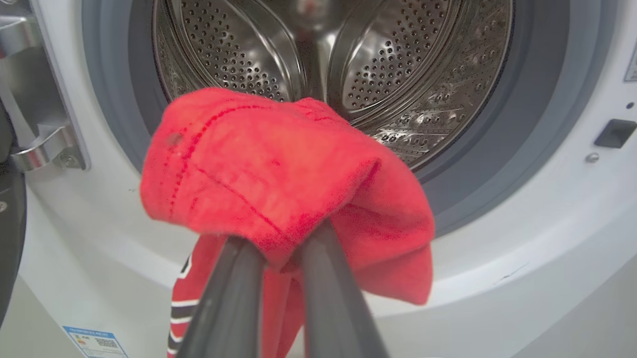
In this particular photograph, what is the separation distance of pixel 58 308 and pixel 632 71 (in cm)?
58.3

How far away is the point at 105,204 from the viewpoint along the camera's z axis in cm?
26.1

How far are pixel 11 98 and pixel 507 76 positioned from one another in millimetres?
366

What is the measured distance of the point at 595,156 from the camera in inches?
9.70

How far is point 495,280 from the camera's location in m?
0.320

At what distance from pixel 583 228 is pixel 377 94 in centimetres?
43.7

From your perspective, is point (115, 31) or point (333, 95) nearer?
point (115, 31)

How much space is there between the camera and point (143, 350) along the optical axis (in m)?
0.414

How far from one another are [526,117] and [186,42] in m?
0.549

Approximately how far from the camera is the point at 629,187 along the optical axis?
252 mm

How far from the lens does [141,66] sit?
0.673 ft

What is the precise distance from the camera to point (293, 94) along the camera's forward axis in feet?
2.048

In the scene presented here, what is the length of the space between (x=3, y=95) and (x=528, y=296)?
0.484 meters

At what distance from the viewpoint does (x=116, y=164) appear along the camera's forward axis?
235 mm

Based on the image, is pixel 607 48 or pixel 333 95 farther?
pixel 333 95

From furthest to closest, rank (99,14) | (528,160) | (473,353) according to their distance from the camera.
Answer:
(473,353) > (528,160) > (99,14)

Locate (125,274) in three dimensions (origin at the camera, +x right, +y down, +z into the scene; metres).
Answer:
(-0.193, 0.096, 0.295)

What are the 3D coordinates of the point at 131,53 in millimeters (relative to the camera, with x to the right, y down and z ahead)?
(-123, -82, 185)

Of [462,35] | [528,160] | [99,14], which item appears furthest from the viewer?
[462,35]

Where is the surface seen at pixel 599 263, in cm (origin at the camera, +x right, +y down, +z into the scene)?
(26.3, 7.9, 30.5)

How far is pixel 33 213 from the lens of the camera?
0.238 m

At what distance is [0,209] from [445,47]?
0.655 m

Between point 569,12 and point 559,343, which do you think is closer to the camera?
point 569,12
